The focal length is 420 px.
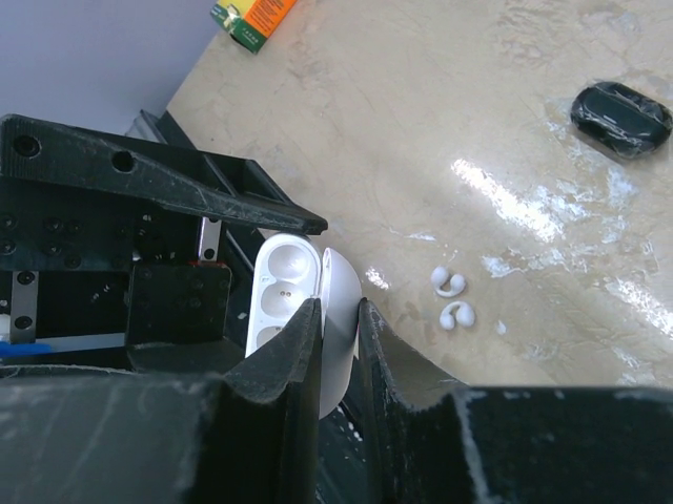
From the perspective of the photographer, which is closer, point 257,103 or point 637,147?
point 637,147

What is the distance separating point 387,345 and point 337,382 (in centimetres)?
5.1

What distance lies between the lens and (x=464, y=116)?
367mm

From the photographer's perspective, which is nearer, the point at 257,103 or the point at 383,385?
the point at 383,385

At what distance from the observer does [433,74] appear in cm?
39.4

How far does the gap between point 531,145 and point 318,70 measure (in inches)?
10.47

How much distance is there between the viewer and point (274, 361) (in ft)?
0.28

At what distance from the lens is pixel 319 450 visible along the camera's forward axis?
1.190 feet

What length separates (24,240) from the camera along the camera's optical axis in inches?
6.39

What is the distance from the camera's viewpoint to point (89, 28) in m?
0.55

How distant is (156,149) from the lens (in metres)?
0.18

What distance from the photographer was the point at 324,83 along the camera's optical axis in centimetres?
46.8

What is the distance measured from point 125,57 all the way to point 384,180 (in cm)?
46.4

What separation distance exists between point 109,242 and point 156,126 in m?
0.54

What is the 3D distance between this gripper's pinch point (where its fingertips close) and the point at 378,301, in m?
0.23

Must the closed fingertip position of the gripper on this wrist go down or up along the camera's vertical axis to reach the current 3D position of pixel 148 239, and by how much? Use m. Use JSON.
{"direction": "up", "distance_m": 0.027}

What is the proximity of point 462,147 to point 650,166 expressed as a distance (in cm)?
13.8

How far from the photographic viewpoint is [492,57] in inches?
14.38

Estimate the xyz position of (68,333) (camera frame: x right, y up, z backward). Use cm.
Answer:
(-12.7, -3.5, -18.9)

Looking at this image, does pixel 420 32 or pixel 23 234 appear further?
pixel 420 32

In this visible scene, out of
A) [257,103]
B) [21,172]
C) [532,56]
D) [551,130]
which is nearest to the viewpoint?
[21,172]

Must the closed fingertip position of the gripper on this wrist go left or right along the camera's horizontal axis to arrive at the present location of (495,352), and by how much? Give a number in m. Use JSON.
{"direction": "right", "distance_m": 0.115}

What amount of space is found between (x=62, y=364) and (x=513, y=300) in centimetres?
28.3

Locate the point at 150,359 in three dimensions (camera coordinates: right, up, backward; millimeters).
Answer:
(-87, -45, -184)

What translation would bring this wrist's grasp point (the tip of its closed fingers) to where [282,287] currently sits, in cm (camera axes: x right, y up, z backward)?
(-2.2, 0.7, -0.7)

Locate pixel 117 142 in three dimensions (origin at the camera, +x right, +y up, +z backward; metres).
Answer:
(-0.092, 0.047, -0.166)

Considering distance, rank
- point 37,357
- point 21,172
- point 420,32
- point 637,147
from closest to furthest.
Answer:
point 21,172 < point 37,357 < point 637,147 < point 420,32
